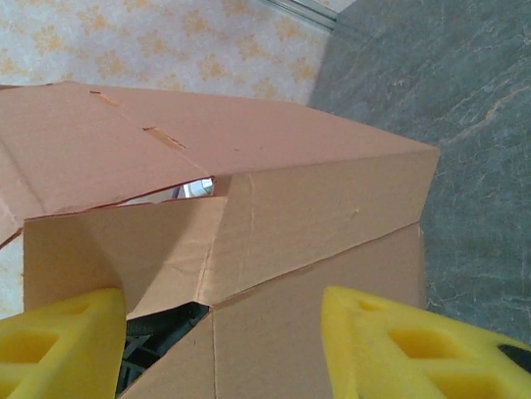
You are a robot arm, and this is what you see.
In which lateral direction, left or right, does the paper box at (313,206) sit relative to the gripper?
right
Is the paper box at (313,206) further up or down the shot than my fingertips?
up
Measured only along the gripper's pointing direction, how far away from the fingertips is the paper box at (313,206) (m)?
0.046 metres
